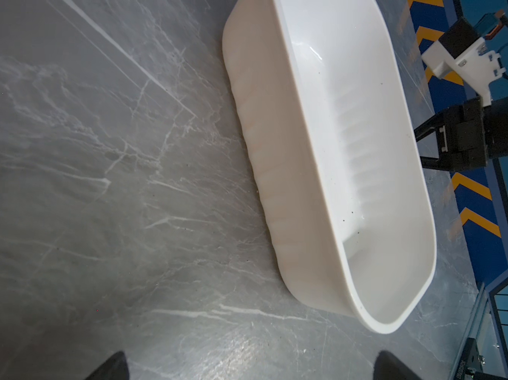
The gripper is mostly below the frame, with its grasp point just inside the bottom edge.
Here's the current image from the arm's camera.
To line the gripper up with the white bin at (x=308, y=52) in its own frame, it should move 2.0 inches right and 4.6 inches up.
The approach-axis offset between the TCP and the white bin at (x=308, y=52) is 9.1 inches.
